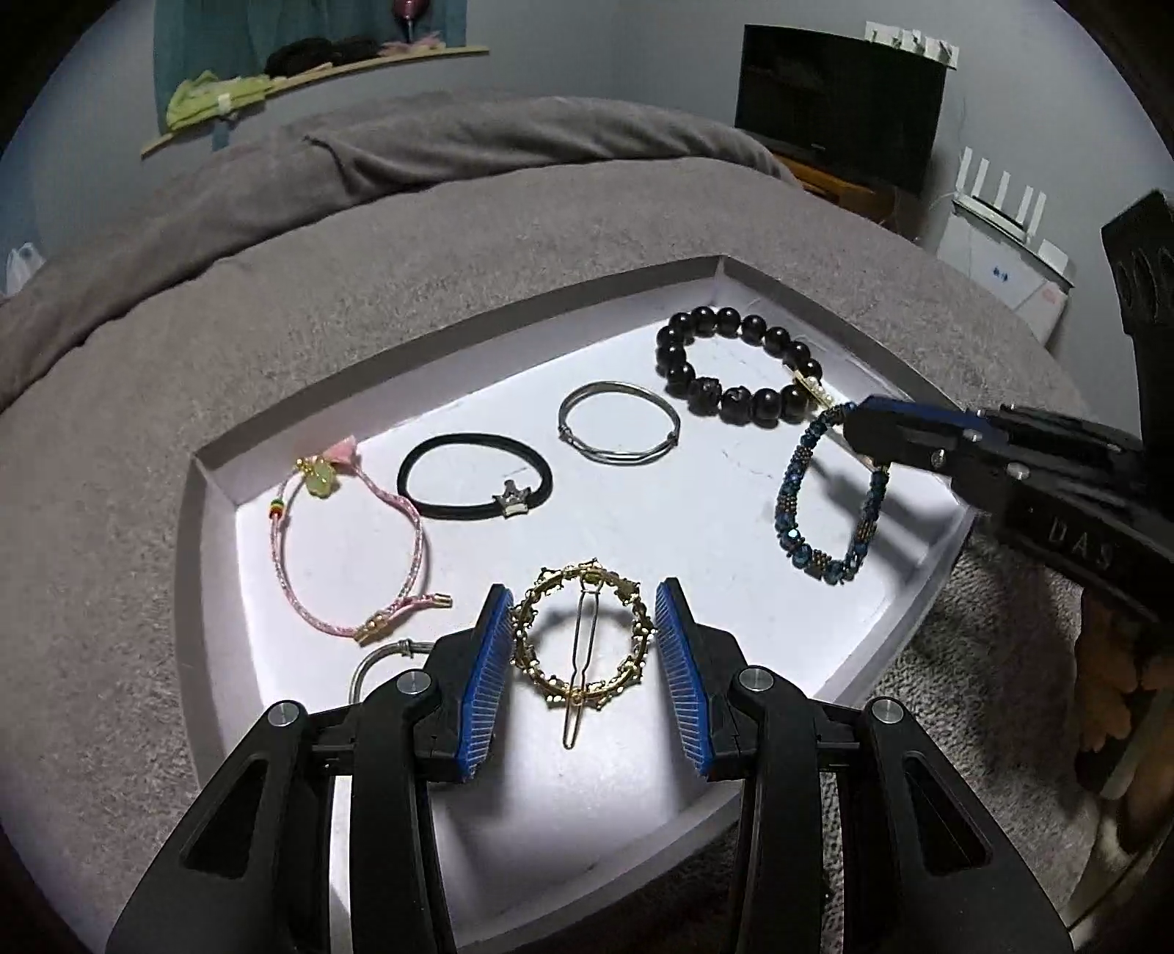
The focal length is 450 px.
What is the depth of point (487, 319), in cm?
18.5
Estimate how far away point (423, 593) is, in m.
0.138
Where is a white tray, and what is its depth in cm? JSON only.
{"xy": [552, 833], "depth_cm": 9.2}
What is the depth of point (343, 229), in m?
0.386
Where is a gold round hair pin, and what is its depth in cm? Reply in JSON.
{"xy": [572, 693], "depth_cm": 11.6}
